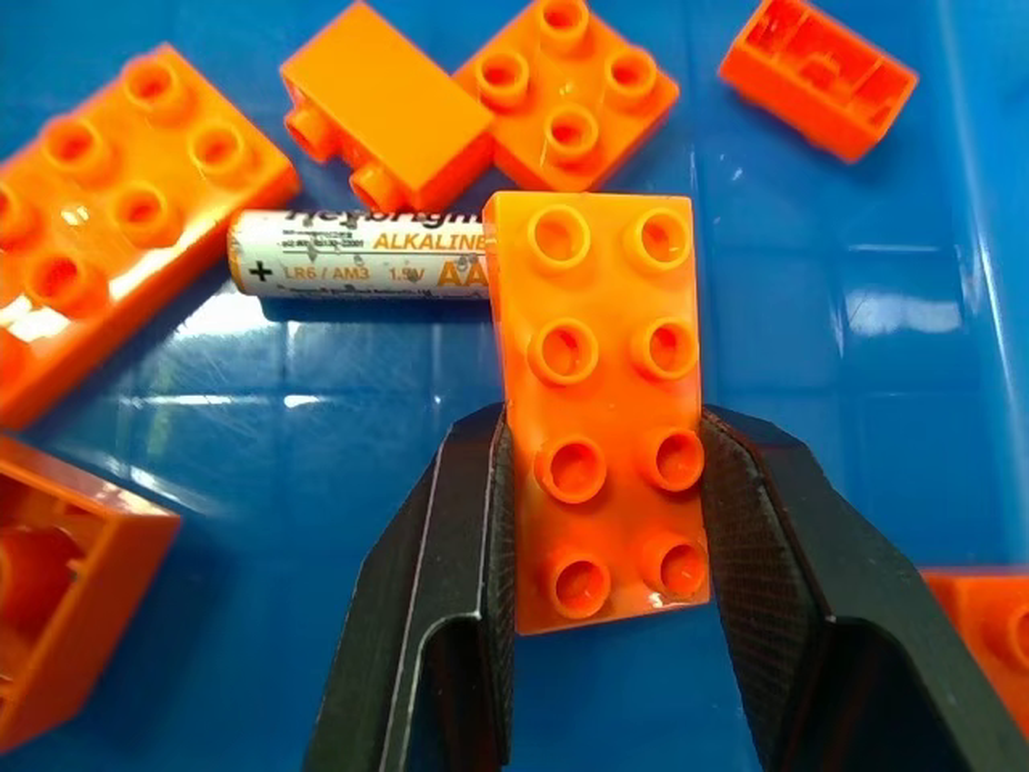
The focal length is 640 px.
- What does the orange brick at <590, 272> measure lengthwise in cm? Round it. Write numbers in words.
- six centimetres
- 1 centimetre of clearance, enough for the orange brick at <590, 272>?
- nope
- Looking at this photo, what's the depth of the orange brick at <590, 272> in cm? Round it. Write numbers in words.
- nine centimetres
